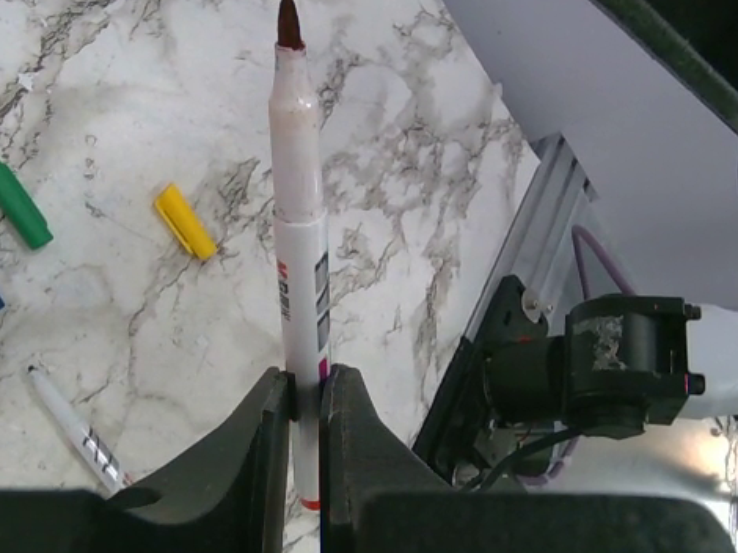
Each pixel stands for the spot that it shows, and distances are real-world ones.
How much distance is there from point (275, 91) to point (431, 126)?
1.396 ft

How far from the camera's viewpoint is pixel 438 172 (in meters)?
0.51

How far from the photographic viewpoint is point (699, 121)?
602 millimetres

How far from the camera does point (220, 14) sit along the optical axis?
0.38 m

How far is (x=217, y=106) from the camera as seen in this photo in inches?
14.09

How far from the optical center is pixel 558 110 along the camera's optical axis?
645 mm

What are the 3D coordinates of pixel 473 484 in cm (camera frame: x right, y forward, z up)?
(7.5, 44.0, -15.0)

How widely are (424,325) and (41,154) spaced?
0.898ft

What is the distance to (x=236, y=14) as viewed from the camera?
15.09 inches

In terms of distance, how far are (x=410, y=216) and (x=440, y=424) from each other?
0.508 ft

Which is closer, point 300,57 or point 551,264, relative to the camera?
point 300,57

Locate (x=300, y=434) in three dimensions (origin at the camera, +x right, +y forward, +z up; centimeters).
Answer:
(-1.1, 9.9, -2.6)

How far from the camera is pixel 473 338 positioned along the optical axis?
0.49 meters

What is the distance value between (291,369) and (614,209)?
640 millimetres

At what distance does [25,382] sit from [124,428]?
4.9cm

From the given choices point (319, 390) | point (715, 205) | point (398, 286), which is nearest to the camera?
point (319, 390)

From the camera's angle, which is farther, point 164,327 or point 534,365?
point 534,365

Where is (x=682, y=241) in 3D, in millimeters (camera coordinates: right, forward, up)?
(342, 689, 38)

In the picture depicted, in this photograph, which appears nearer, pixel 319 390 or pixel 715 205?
pixel 319 390

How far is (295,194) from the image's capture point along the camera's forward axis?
11.0 cm

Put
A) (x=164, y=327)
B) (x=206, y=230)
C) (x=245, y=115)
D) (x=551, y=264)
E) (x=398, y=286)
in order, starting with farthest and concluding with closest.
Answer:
(x=551, y=264), (x=398, y=286), (x=245, y=115), (x=206, y=230), (x=164, y=327)

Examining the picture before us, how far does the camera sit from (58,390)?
26.0 cm

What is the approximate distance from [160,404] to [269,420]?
0.21 meters
